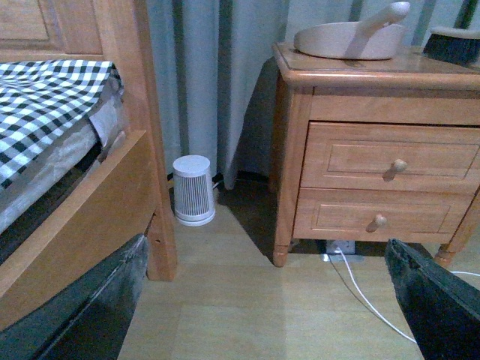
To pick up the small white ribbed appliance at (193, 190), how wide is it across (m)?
0.116 m
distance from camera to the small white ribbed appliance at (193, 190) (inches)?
34.1 in
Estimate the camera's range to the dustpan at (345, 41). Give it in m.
0.592 m
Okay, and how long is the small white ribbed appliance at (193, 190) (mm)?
220 mm
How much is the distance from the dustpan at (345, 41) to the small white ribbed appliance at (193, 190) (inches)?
21.0 in
